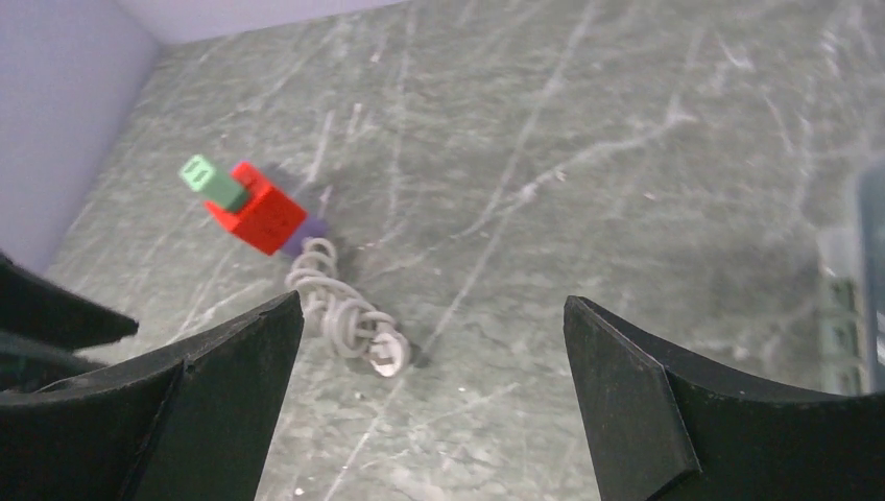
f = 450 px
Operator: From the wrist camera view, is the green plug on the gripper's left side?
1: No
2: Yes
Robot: 2
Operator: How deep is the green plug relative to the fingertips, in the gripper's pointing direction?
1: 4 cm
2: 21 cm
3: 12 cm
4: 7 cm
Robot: 2
